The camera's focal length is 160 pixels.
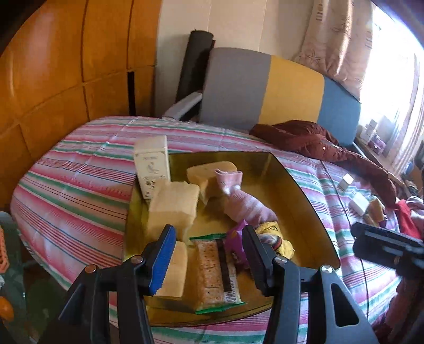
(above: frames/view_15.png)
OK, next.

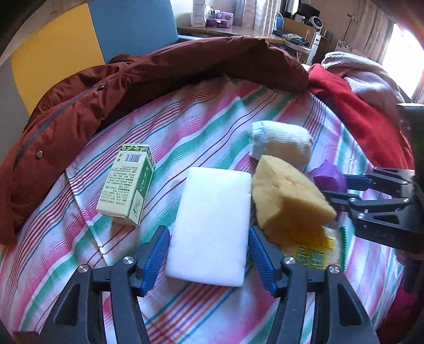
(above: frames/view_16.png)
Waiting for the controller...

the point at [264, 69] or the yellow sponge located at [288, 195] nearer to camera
the yellow sponge located at [288, 195]
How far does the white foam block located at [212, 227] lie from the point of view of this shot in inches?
4.6 in
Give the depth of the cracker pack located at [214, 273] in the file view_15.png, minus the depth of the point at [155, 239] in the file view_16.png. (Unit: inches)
3.1 in
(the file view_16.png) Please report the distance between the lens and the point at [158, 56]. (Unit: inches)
6.7 in
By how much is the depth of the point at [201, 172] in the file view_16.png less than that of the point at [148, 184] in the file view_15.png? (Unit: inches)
4.5 in
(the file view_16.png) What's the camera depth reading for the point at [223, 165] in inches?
6.6 in
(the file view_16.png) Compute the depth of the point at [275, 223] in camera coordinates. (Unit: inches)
4.3 in
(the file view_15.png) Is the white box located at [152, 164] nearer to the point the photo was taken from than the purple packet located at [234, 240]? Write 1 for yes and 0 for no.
0
